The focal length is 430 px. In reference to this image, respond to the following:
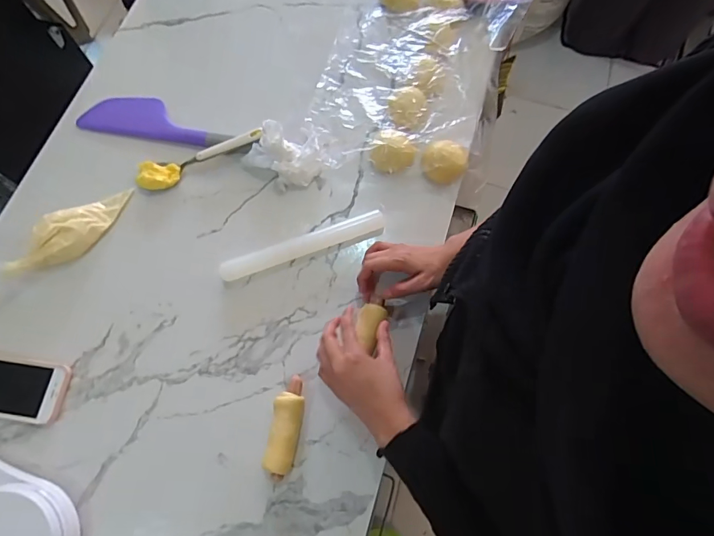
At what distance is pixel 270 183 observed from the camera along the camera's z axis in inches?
23.89

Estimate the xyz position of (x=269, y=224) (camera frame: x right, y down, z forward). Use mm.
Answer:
(-121, -61, 598)

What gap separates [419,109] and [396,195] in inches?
5.03

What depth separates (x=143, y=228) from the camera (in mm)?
591

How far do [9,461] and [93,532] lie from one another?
13.1 centimetres

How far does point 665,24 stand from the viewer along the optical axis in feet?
5.27

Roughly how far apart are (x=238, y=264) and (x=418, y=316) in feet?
0.81

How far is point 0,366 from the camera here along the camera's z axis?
20.78 inches

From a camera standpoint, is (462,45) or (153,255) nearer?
(153,255)

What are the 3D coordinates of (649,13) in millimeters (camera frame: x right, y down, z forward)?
(1057, -918, 1556)

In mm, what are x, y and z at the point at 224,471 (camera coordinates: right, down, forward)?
(-155, 238, 503)

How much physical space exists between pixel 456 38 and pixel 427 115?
0.14 m

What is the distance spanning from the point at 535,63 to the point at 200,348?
1.79m

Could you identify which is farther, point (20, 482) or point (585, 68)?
point (585, 68)

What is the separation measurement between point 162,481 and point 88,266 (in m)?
0.29

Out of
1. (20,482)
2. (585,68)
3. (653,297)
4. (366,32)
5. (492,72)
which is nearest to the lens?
(653,297)

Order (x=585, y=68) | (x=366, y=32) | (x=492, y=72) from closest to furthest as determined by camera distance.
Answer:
(x=492, y=72), (x=366, y=32), (x=585, y=68)

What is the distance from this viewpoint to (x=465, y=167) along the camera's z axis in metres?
0.59

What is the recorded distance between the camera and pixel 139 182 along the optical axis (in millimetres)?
595

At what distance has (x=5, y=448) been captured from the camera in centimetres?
50.4

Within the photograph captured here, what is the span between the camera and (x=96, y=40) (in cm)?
175.3

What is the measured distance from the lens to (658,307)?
0.11 m

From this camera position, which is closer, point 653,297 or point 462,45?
point 653,297
